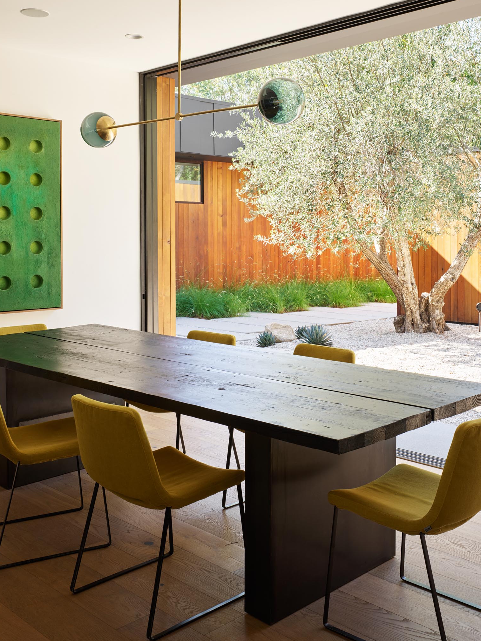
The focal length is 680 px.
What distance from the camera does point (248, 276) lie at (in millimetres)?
10783

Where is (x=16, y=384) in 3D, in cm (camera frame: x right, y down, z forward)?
(-117, 33, 361)

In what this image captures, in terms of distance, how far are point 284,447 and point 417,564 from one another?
89 centimetres

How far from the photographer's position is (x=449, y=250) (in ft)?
23.0

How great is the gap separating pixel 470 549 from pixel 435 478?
0.61 m

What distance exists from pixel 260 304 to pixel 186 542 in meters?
7.03

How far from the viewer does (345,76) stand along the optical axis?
6348mm

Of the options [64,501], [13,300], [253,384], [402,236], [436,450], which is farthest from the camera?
[402,236]

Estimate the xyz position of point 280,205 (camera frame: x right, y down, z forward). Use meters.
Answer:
(0.41, -1.19, 7.04)

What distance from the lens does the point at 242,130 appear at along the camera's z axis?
9651 millimetres

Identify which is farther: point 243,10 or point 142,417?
point 142,417

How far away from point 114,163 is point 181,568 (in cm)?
366

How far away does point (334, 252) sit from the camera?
7.17m

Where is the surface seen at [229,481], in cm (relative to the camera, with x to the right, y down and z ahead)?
(-4, 57, 246)

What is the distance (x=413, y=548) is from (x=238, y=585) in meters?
0.82

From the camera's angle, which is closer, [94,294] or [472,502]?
[472,502]

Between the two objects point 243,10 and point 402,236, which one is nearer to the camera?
point 243,10

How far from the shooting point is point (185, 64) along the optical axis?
207 inches

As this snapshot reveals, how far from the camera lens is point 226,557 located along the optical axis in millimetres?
2819

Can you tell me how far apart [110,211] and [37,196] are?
66cm

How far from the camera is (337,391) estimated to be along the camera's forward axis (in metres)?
2.46

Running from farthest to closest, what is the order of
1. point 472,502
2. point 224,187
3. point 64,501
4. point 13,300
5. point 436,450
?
point 224,187 > point 13,300 > point 436,450 > point 64,501 > point 472,502

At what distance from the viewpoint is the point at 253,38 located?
180 inches
